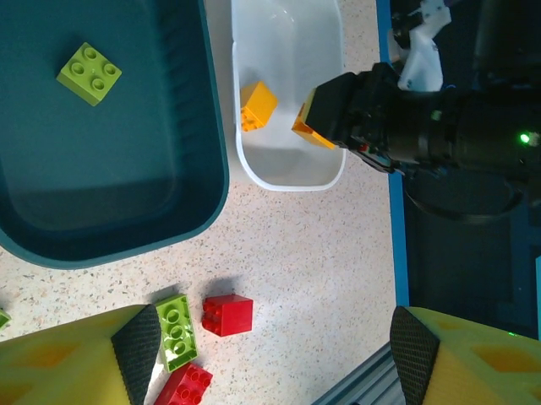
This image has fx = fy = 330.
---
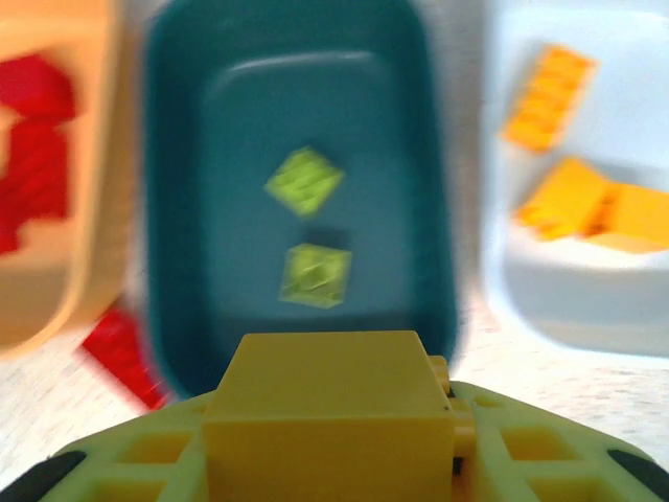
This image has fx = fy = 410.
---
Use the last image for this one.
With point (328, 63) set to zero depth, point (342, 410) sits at -0.224 m.
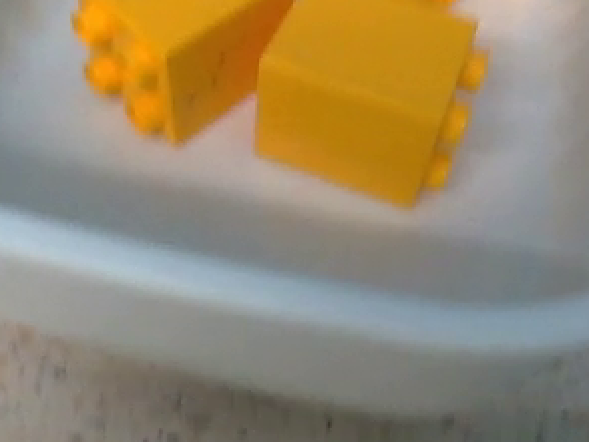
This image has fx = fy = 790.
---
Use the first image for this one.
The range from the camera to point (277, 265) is 0.407 m.
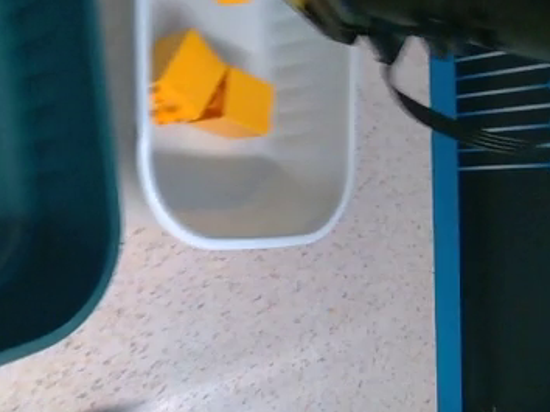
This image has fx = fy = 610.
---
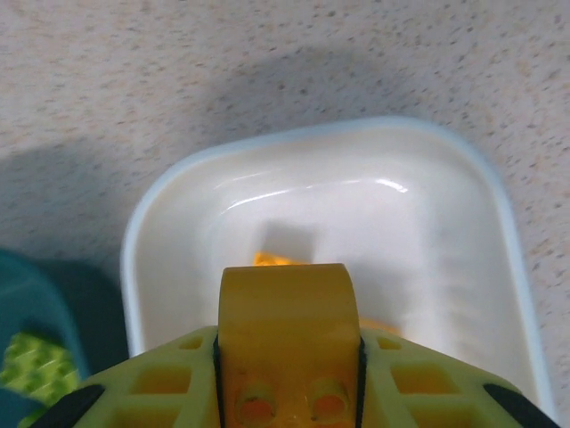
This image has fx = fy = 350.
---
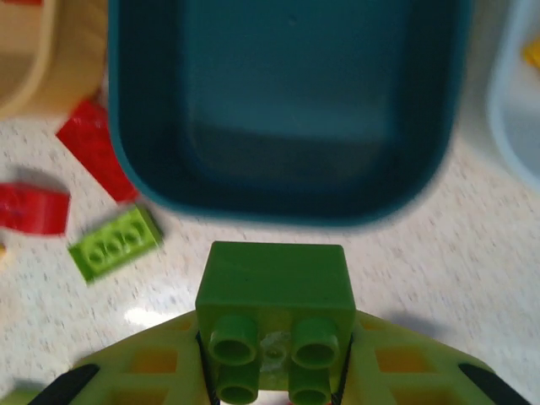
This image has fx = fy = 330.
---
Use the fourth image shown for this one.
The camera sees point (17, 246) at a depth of 0.280 m.
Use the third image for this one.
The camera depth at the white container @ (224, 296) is 0.096 m.
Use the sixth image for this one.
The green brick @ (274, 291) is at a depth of 0.067 m.
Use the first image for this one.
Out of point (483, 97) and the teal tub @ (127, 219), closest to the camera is point (483, 97).
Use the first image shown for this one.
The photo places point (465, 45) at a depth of 0.540 m.
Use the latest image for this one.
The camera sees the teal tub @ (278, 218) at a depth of 0.160 m.
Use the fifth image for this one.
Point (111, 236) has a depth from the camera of 0.220 m.
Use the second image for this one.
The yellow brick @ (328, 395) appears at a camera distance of 0.065 m.
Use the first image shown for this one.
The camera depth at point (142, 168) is 0.291 m.
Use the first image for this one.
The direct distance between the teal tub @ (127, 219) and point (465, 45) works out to 0.584 m.
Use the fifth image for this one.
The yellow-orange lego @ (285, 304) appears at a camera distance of 0.076 m.
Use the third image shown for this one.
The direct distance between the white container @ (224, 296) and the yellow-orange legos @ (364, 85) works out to 0.072 m.
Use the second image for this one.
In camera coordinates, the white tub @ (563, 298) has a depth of 0.263 m.
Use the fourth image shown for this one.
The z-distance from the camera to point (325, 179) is 0.388 m.
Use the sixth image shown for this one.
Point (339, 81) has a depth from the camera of 0.207 m.
